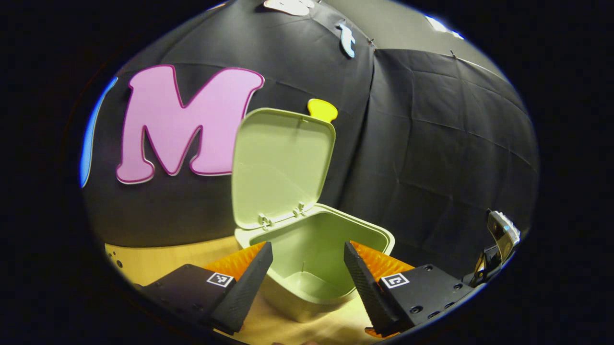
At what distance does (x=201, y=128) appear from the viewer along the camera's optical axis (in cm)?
27.0

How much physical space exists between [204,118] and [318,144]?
0.26 meters

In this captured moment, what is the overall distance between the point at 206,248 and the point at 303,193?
42.6 centimetres

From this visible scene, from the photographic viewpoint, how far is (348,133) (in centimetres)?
73.3

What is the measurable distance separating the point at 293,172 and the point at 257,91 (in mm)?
271

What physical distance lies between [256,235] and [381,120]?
0.84m

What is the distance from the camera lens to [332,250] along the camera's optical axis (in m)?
0.35

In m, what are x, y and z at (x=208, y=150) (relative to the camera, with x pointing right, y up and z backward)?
(-0.229, 0.070, -0.301)

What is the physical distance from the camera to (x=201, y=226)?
0.37 meters

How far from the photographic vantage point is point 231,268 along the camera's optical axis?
0.279ft

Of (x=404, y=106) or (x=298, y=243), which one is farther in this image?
(x=404, y=106)

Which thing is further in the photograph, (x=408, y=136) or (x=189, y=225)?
(x=408, y=136)

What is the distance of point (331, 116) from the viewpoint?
22.79 inches

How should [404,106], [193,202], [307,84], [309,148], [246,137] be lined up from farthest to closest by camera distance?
1. [404,106]
2. [307,84]
3. [193,202]
4. [309,148]
5. [246,137]

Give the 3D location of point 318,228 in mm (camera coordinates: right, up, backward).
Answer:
(29, -142, -356)

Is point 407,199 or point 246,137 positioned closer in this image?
point 246,137

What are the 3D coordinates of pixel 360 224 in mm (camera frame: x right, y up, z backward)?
(107, -107, -279)

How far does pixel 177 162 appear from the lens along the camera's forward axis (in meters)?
0.26

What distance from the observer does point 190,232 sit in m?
0.35

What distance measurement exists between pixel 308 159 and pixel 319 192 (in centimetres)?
11.3

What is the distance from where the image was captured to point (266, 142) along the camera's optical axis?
202mm

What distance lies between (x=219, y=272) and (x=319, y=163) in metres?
0.28

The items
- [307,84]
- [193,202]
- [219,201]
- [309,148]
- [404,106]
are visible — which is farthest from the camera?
[404,106]
